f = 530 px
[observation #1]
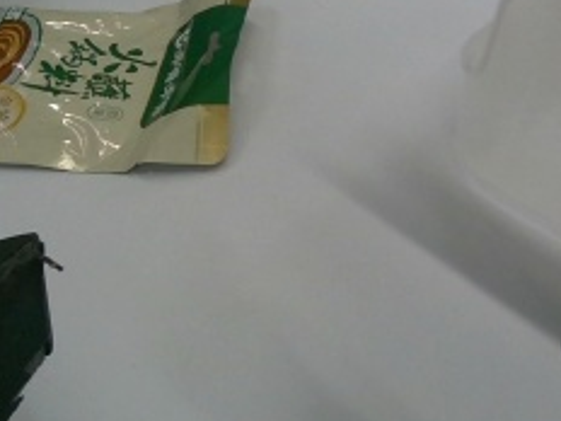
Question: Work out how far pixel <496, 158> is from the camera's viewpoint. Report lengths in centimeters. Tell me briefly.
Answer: Maybe 19.3 centimeters.

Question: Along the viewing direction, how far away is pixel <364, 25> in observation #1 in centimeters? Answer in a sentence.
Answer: Its depth is about 29.1 centimeters.

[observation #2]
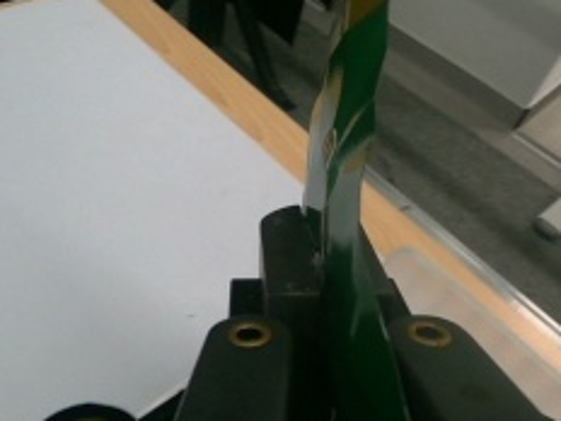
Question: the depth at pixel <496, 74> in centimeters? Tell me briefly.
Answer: Maybe 156.1 centimeters.

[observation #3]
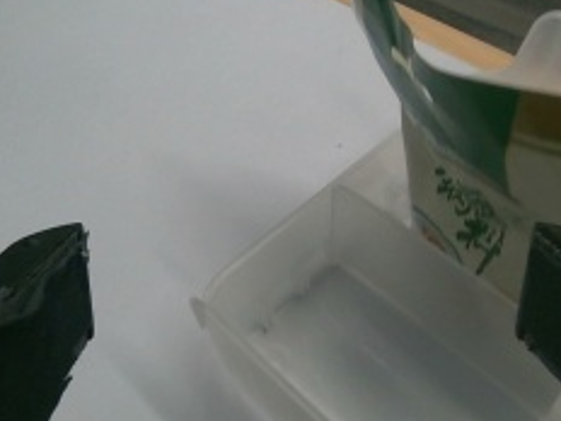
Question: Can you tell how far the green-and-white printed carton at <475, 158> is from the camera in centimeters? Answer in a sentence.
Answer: The camera is 14.7 centimeters from the green-and-white printed carton at <475, 158>.

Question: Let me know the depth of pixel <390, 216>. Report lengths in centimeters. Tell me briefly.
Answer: Close to 22.0 centimeters.

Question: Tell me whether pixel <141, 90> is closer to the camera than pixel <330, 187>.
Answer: no

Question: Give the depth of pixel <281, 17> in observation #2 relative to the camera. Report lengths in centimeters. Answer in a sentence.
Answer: It's 137.6 centimeters away.

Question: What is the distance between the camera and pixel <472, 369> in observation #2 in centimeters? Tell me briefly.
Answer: 6.6 centimeters.

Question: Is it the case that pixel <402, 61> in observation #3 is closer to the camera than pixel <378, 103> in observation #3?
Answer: yes

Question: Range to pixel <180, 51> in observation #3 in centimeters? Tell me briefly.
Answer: Somewhere near 39.8 centimeters.

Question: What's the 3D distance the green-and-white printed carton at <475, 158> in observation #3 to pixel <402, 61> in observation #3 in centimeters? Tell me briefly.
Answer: About 3.7 centimeters.

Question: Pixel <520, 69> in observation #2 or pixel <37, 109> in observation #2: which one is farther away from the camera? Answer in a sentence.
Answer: Pixel <520, 69> in observation #2 is further.

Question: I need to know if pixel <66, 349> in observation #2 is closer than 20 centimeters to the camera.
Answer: no

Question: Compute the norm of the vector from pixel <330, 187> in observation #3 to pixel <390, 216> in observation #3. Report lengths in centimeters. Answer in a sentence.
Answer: They're about 3.3 centimeters apart.

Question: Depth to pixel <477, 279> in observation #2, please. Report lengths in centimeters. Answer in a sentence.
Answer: It's about 38.8 centimeters away.

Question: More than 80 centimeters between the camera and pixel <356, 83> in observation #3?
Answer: no

